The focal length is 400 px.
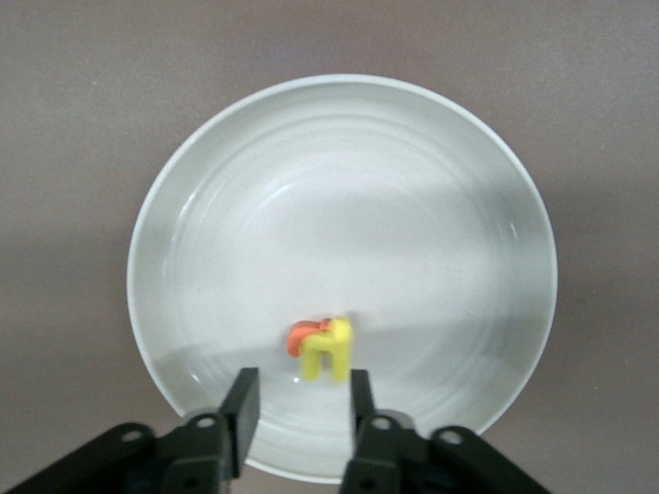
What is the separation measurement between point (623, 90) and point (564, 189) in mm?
52

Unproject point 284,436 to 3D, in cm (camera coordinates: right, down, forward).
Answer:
(-2.5, 10.0, 21.2)

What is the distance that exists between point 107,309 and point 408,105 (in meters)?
0.183

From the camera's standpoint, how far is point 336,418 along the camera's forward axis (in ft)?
0.709

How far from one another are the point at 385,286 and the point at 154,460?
0.129 m

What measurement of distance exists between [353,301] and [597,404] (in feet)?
0.508

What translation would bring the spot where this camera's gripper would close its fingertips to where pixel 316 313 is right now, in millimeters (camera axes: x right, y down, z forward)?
(3, -26, 43)

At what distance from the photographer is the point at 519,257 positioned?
0.620 ft

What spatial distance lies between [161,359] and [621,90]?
256 mm

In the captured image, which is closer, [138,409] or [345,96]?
[345,96]

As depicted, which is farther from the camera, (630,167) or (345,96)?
(630,167)

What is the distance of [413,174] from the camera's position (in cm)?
19.0

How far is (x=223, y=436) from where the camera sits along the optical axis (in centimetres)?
11.3

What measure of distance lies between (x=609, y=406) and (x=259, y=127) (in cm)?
24.3

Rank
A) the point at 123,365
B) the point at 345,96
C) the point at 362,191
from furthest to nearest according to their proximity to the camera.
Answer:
the point at 123,365
the point at 362,191
the point at 345,96

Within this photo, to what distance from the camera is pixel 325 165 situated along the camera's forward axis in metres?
0.189

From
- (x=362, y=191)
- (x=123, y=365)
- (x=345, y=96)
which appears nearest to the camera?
(x=345, y=96)

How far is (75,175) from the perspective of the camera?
7.66 inches

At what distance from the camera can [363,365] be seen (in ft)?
0.700

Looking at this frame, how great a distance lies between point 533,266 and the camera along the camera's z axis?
0.613 feet

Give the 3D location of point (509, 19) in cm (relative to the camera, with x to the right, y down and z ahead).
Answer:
(8.1, -10.6, 18.1)

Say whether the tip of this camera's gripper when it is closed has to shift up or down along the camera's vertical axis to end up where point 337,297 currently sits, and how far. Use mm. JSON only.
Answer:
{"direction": "up", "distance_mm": 34}

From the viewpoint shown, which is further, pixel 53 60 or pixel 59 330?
pixel 59 330

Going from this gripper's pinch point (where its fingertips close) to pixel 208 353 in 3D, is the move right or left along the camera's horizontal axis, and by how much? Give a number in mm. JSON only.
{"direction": "left", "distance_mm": 54}

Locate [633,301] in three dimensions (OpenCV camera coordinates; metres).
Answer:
(0.162, 0.028, 0.212)

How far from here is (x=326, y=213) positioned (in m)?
0.196

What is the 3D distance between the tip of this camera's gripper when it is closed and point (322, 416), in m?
0.061
